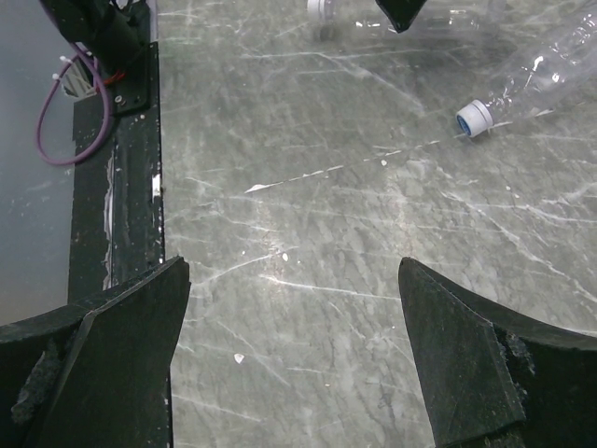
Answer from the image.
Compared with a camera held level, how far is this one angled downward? approx. 67 degrees
